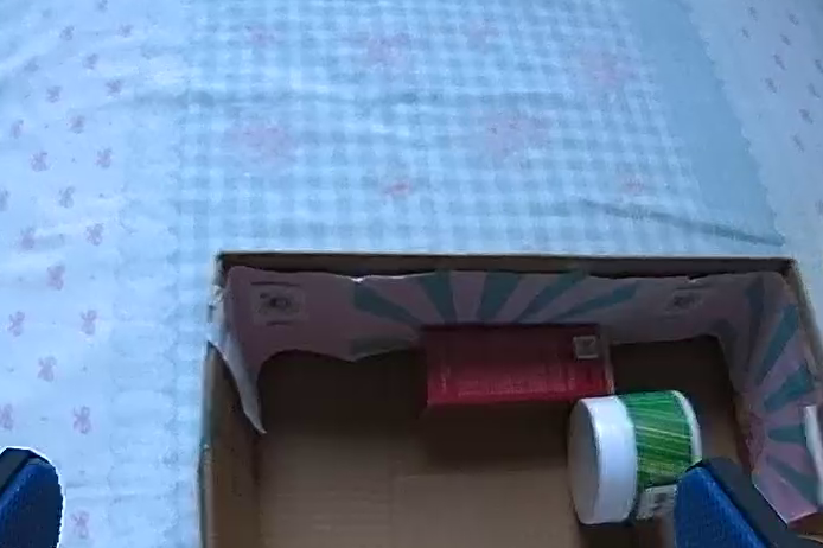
What is the camera-frame offset (left/right, up/down, forward/back) of the red carton seen at (x=472, y=363) relative to the cardboard box seen at (x=359, y=513)? right 5.8 centimetres, up 7.9 centimetres and forward 0.7 centimetres
Is the red carton seen at (x=472, y=363) wider than a width of 2 centimetres? Return a boolean. true
